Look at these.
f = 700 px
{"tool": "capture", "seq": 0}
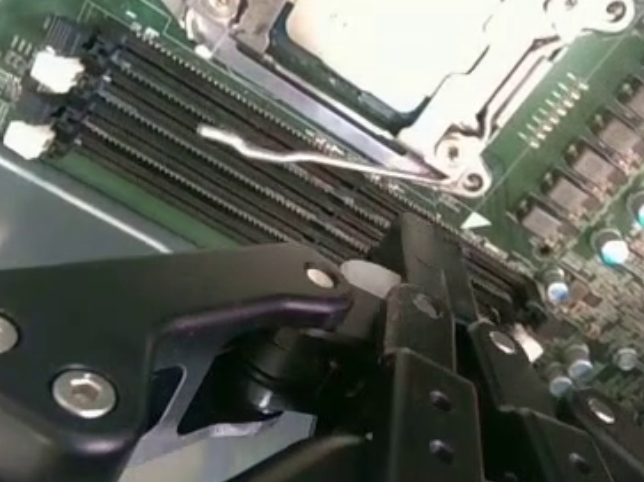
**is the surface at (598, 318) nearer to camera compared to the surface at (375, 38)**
No.

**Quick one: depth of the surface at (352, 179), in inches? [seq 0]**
Maybe 7.9 inches.

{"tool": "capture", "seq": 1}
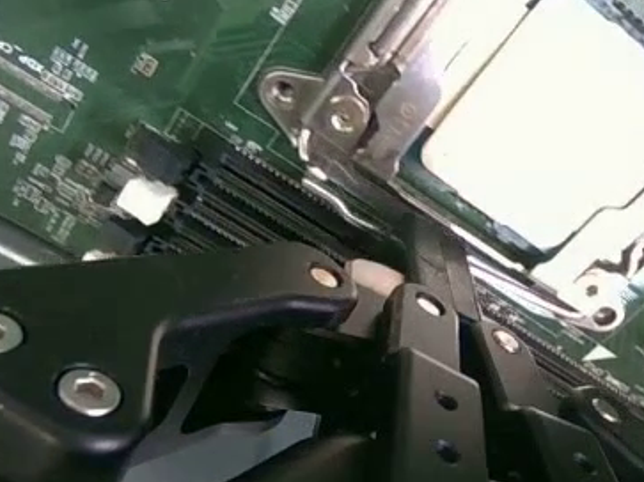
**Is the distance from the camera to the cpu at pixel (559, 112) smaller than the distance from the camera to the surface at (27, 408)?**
No.

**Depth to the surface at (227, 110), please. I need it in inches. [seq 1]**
The camera is 6.0 inches from the surface at (227, 110).

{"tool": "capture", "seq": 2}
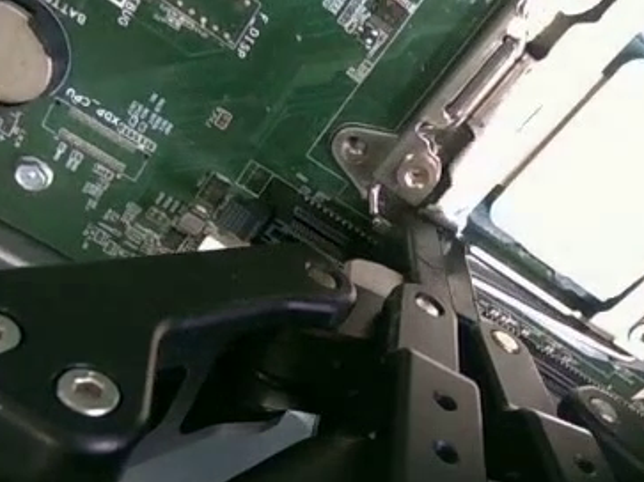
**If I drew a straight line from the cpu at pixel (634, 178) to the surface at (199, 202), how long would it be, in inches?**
Approximately 3.7 inches.

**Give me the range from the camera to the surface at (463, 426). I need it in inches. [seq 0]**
Close to 3.4 inches.

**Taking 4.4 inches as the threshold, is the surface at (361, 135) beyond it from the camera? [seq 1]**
Yes.

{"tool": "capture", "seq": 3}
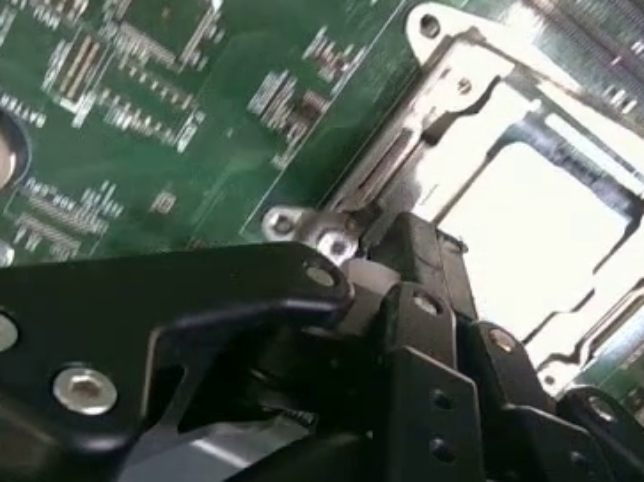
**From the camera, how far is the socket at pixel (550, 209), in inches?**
Looks like 6.4 inches.

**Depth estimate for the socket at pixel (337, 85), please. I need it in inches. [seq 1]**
I'd estimate 5.6 inches.

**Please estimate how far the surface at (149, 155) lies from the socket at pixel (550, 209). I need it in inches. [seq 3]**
Around 3.7 inches, point to point.

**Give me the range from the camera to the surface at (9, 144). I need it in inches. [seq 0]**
7.3 inches or so.

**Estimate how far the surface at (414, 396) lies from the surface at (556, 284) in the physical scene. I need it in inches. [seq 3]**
Just about 3.8 inches.

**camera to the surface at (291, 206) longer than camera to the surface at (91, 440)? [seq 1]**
Yes.

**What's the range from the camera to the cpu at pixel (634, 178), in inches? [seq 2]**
The camera is 5.5 inches from the cpu at pixel (634, 178).

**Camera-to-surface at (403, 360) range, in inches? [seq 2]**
3.7 inches.

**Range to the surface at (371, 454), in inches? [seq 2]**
3.3 inches from the camera.

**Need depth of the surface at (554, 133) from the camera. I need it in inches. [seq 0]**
Approximately 7.6 inches.

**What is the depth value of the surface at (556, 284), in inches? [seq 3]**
It's roughly 6.7 inches from the lens.

